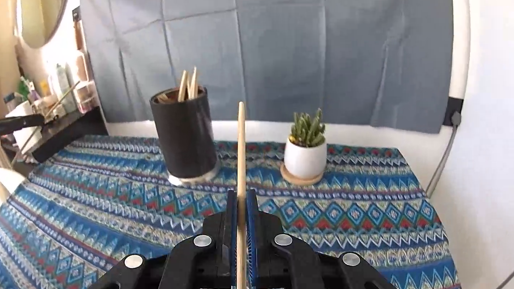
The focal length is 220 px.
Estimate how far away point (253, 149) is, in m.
0.498
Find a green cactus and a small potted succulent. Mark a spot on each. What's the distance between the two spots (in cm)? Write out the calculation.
Green cactus: at (308, 131), depth ≈ 36.6 cm
Small potted succulent: at (306, 148), depth ≈ 35.2 cm
Difference across the image ≈ 3.1 cm
Depth difference = 36.6 - 35.2 = 1.4 cm
Straight-line distance = √(difference across the image² + depth difference²) = √(3.1² + 1.4²) = 3.4 cm
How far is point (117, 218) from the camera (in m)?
0.338
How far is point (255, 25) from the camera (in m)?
0.481
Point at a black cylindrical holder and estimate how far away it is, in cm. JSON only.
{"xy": [183, 124], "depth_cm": 36.6}
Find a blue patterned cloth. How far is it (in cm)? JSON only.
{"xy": [101, 202], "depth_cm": 38.0}
